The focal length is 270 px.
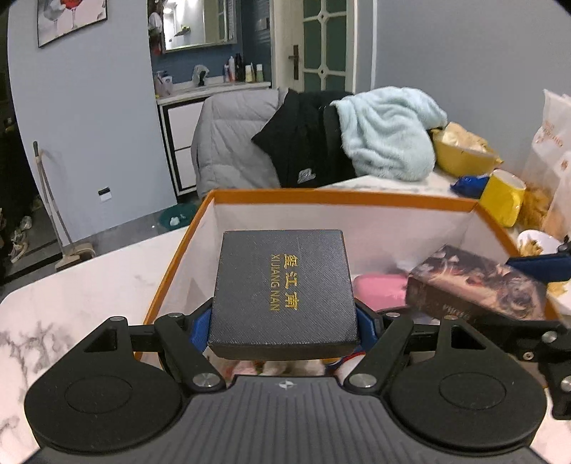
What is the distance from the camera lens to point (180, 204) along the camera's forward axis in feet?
5.636

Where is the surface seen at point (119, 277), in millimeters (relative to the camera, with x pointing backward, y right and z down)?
(-314, -229, 53)

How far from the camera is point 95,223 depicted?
4.735ft

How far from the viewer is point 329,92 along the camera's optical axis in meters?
0.643

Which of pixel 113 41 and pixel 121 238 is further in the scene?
pixel 121 238

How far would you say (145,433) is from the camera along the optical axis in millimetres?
37

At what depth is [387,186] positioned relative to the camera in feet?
1.641

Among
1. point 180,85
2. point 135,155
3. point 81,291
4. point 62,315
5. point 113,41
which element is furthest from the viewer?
point 180,85

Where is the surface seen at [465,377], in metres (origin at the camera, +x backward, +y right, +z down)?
(-0.050, 0.046, 0.036)

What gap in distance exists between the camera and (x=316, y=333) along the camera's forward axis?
11.7 cm

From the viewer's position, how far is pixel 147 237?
151.1cm

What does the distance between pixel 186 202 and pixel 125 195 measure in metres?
0.444

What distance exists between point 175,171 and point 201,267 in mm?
1633

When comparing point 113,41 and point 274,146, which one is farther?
point 113,41

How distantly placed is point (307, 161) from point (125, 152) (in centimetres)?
124.9

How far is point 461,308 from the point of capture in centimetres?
11.5

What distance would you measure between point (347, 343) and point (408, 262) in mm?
218

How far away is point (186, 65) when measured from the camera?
163.9 centimetres

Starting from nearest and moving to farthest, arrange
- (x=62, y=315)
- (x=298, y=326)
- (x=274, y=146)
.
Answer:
(x=298, y=326)
(x=62, y=315)
(x=274, y=146)

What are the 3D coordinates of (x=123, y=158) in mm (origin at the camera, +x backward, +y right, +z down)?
(-1353, -989, -493)

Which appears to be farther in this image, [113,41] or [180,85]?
[180,85]

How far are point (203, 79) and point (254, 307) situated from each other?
216.8 centimetres

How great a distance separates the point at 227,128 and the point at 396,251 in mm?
625
